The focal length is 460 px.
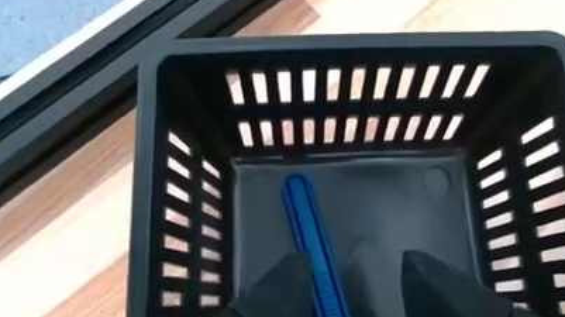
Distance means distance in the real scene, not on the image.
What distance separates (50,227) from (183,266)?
6.6 centimetres

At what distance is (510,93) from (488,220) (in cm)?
4.4

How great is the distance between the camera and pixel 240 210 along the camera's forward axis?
15.5 cm

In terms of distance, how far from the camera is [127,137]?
168 mm

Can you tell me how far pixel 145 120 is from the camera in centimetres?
11.2

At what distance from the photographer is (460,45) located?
11.6 cm

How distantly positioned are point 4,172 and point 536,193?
0.539 ft

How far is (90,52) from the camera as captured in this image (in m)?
0.162

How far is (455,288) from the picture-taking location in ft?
0.257

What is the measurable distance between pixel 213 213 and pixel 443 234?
7.8cm

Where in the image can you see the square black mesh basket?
(179,204)

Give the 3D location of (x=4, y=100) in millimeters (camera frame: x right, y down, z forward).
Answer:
(-93, -19, 162)

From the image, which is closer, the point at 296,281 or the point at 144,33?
the point at 296,281

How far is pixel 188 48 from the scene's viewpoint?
11.7 cm

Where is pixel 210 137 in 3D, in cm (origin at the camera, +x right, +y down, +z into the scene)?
(-2.1, -0.6, 14.2)

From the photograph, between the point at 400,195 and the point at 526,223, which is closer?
the point at 526,223

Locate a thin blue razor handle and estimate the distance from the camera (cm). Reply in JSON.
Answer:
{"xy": [323, 275], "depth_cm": 13.7}

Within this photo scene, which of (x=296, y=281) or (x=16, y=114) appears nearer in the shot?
(x=296, y=281)

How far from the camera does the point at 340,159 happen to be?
0.160 m
